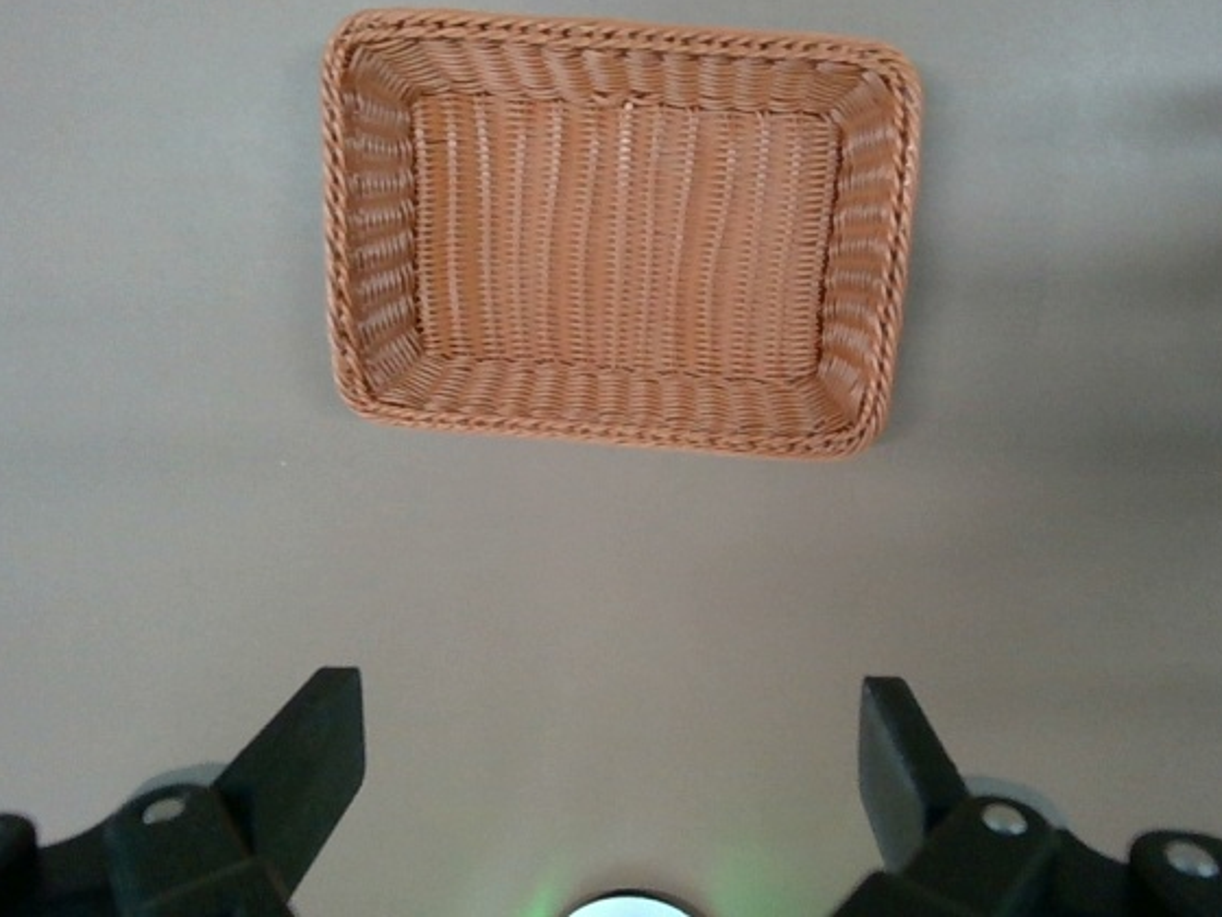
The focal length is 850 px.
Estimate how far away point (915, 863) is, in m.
0.095
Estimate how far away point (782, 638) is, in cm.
62.0
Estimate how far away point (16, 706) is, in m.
0.657
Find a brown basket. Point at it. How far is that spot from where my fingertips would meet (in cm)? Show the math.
Where the fingertips would meet: at (612, 722), depth ~ 16.4 cm
Brown basket: at (612, 230), depth ~ 55.6 cm
Ahead = object depth - fingertip depth = 55.6 - 16.4 = 39.2 cm
Right of the fingertips ~ -2.5 cm
Down from the fingertips ~ -17.5 cm
Straight-line distance = sqrt(ahead**2 + right**2 + down**2) = sqrt(39.2**2 + (-2.5)**2 + (-17.5)**2) = 43.0 cm
